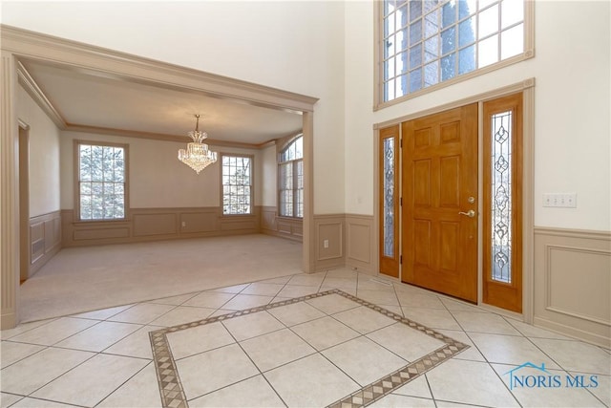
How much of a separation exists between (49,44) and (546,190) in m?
4.59

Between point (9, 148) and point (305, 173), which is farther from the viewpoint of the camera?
point (305, 173)

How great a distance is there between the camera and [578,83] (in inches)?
87.7

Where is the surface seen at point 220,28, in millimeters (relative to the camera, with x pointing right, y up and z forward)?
(-1038, 2134, 3402)

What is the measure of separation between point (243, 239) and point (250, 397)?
20.9 ft

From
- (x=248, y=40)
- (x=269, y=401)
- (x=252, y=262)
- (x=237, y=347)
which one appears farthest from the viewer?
(x=252, y=262)

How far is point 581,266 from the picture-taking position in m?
2.24

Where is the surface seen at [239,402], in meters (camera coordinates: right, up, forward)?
(-0.36, -1.09, 1.54)

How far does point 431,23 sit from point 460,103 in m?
1.19

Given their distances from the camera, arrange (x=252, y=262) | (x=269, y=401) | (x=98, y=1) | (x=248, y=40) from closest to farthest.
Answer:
(x=269, y=401)
(x=98, y=1)
(x=248, y=40)
(x=252, y=262)

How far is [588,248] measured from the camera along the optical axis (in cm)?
220

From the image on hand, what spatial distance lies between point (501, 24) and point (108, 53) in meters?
3.86

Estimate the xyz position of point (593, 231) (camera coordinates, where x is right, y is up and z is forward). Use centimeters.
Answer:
(223, -21, 217)

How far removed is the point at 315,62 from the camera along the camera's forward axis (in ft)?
13.7

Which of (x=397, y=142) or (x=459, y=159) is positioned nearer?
(x=459, y=159)

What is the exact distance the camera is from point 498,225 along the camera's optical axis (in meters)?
2.74

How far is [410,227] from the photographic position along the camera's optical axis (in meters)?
3.54

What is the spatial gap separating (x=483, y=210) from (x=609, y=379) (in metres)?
1.49

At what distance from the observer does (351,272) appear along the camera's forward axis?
4.16 m

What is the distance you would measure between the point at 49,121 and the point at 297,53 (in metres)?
5.09

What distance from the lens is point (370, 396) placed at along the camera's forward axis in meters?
1.60

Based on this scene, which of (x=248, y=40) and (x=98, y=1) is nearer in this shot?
(x=98, y=1)

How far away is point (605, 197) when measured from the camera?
212 centimetres
